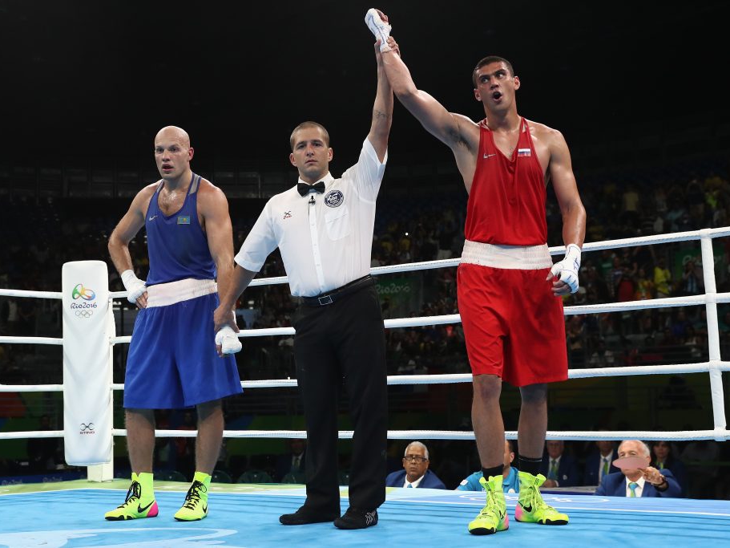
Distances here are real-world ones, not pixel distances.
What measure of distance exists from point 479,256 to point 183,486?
7.23 ft

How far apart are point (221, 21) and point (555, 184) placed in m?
9.87

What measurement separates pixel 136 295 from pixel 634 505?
2022 mm

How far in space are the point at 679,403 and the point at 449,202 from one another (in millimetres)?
7103

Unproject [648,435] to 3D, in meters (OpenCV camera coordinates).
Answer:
(1.07, 0.61, 3.11)

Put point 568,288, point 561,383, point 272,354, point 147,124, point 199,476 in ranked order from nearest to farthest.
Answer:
1. point 568,288
2. point 199,476
3. point 561,383
4. point 272,354
5. point 147,124

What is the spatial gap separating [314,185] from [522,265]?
768 mm

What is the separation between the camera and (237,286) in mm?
2993

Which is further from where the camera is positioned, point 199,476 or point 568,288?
point 199,476

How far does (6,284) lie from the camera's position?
13413 mm

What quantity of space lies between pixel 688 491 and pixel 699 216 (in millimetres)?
5046

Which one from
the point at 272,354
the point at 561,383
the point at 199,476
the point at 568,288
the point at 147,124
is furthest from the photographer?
the point at 147,124

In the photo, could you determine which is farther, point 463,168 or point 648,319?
point 648,319

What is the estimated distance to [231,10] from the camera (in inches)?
447

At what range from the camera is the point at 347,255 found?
2.77 meters

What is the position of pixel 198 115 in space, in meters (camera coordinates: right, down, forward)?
(-3.03, -2.87, 14.89)

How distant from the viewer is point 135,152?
16196 mm

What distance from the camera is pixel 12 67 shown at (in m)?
12.7

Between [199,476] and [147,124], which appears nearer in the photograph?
[199,476]

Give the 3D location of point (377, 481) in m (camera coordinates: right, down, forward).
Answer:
(0.04, 0.67, 2.68)

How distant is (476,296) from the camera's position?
8.60 feet

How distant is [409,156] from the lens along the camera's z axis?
1566 centimetres

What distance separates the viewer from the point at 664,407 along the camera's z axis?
8.55 m
